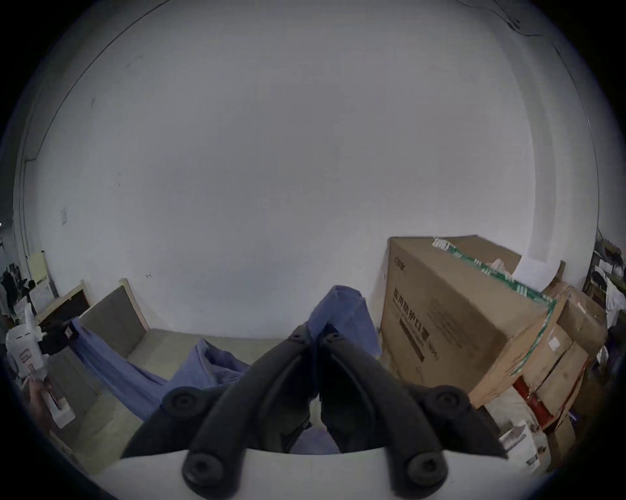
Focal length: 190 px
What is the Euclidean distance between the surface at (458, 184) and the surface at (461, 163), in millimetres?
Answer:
about 102 mm
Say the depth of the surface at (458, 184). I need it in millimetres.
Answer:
about 643 mm
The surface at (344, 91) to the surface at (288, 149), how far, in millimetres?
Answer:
about 329 mm
